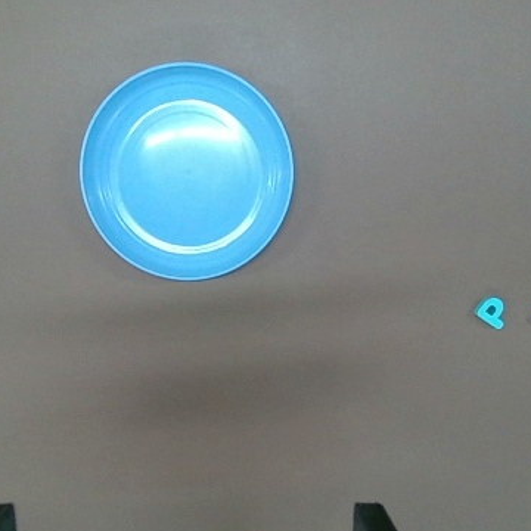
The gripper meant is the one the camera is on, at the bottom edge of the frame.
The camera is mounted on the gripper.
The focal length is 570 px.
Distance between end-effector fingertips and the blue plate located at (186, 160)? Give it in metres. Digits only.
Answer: 0.426
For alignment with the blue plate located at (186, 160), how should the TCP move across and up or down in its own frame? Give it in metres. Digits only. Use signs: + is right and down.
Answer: -0.025, -0.161
